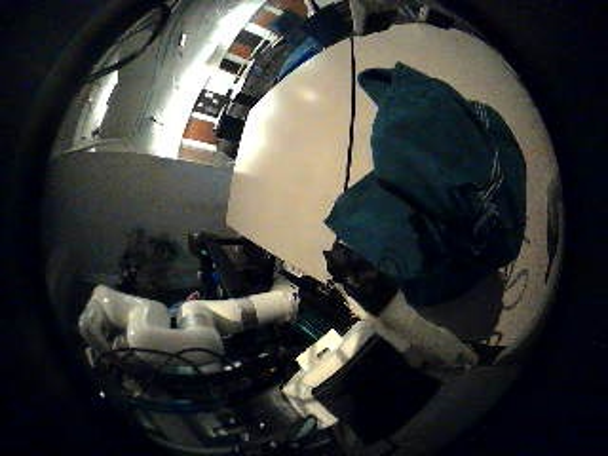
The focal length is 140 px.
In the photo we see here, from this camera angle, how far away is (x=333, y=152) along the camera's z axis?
296mm

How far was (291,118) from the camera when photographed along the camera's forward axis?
17.05 inches

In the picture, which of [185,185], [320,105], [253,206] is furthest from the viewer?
[185,185]

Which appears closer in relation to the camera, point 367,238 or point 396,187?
point 396,187

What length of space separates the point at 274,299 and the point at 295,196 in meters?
0.303

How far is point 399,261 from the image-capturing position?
17.8cm

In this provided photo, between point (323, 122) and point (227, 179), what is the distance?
1765 mm

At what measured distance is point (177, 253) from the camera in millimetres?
1649

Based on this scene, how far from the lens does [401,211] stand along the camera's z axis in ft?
0.604

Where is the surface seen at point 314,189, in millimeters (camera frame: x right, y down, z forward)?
(28, -84, 330)

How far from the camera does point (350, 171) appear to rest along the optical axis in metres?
0.268

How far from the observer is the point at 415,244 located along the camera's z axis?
0.165 meters

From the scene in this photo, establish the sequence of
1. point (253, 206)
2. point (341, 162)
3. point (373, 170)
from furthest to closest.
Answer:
point (253, 206)
point (341, 162)
point (373, 170)

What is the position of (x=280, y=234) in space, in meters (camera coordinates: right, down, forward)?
(-0.064, 0.028, 0.418)

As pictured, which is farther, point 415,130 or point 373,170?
point 373,170

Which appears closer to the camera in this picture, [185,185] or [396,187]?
[396,187]

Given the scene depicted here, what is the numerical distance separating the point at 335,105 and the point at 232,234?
220.2 centimetres

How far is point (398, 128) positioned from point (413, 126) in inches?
0.92

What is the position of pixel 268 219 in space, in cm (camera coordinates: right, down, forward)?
(-11.1, -1.8, 47.3)

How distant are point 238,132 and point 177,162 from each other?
1.198 m

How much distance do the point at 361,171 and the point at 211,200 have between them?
1.965 meters

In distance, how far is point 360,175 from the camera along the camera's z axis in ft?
0.827

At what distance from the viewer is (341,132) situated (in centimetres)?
28.1
